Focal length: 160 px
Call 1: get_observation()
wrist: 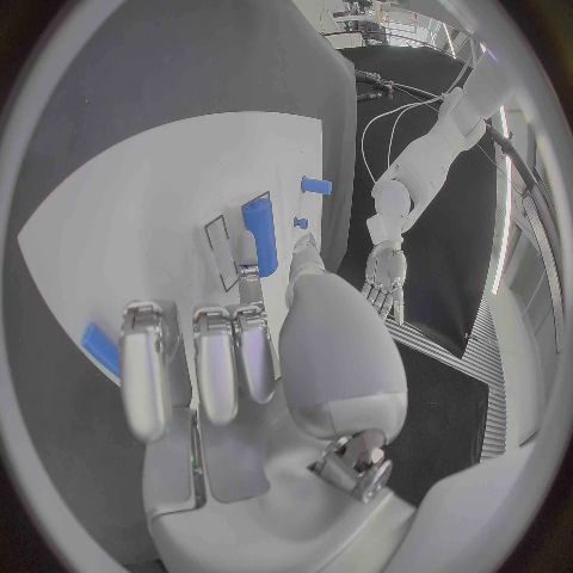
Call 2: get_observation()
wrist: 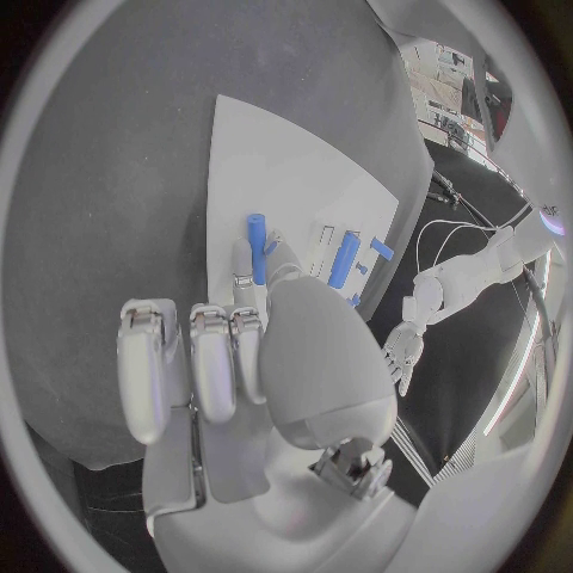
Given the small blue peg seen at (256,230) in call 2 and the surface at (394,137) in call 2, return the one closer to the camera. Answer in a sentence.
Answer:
It looks like the small blue peg seen at (256,230) in call 2 is nearer.
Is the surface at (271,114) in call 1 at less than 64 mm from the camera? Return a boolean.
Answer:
False
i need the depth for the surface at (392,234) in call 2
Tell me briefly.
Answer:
Depth: 376 mm.
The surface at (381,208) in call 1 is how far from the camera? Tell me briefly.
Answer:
285 mm, roughly.
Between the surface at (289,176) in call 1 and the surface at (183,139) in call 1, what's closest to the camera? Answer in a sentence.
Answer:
The surface at (183,139) in call 1 sits closer.
